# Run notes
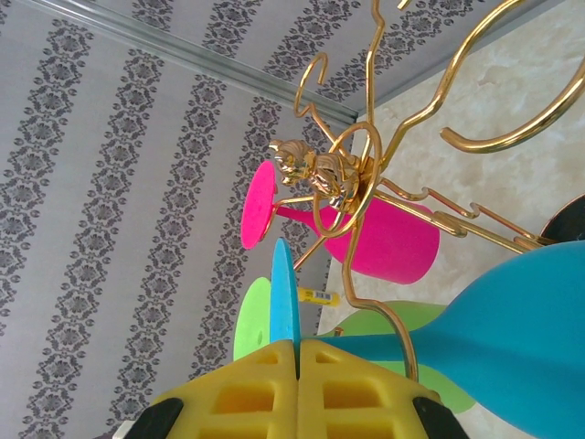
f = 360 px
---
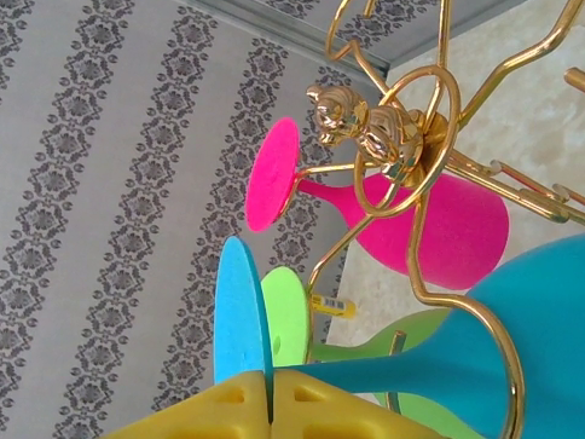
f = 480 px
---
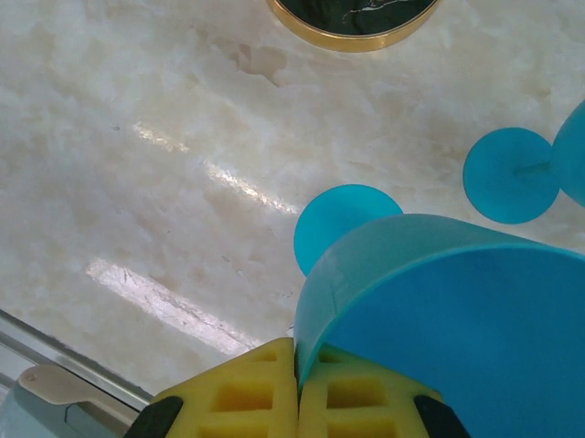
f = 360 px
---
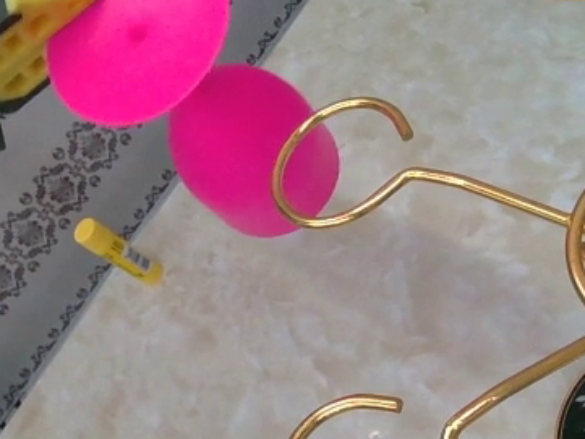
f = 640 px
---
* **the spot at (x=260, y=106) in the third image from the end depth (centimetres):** 82.7
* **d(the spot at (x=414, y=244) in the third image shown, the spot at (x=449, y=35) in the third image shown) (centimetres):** 26.8
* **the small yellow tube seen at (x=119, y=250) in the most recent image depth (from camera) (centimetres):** 61.1
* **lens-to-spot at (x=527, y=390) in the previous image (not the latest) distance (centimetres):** 11.2
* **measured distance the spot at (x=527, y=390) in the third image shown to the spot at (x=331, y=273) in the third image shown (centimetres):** 7.8
